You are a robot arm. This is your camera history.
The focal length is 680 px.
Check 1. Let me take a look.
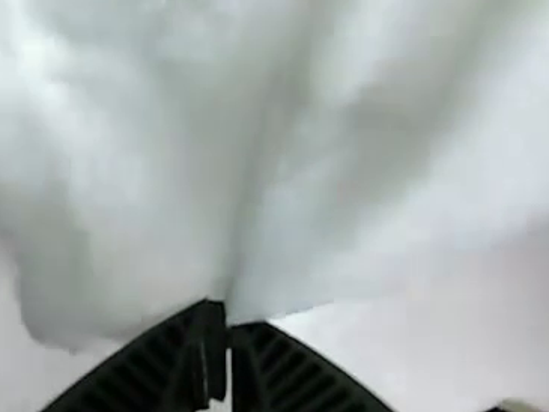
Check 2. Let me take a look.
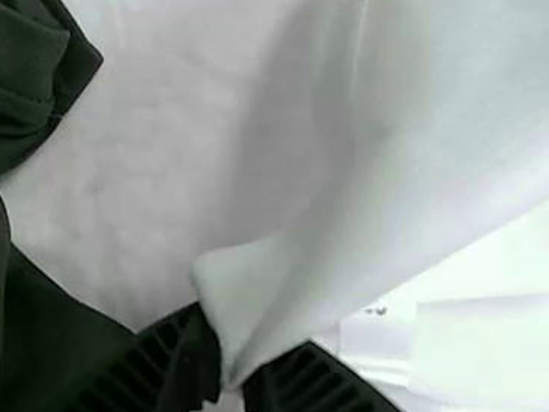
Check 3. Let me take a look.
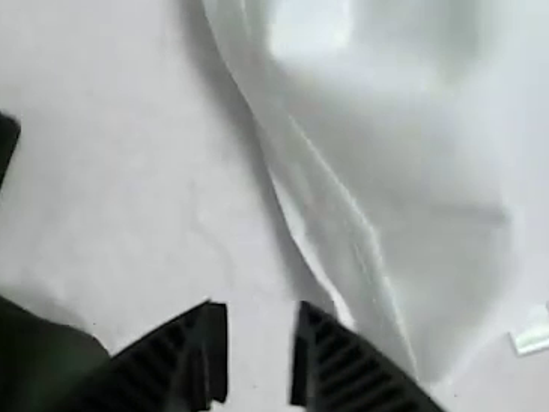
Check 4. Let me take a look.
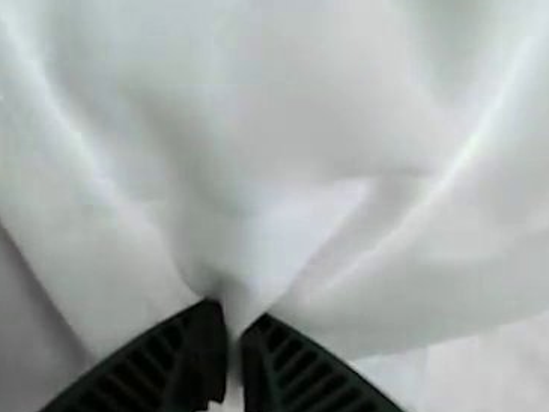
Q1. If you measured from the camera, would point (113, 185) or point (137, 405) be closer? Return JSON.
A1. {"result": "point (137, 405)"}

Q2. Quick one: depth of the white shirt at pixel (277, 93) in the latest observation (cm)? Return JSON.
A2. {"result_cm": 13.2}

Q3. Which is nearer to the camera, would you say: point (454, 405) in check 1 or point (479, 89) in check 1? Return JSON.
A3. {"result": "point (479, 89) in check 1"}

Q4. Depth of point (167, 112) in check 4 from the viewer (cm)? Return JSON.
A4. {"result_cm": 13.0}

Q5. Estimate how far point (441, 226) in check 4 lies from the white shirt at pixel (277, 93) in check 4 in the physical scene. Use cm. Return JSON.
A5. {"result_cm": 4.4}

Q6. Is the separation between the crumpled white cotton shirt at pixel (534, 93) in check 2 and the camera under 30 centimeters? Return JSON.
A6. {"result": true}

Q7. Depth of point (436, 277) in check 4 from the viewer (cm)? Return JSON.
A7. {"result_cm": 14.5}

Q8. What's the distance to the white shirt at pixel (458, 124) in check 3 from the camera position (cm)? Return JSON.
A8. {"result_cm": 20.6}

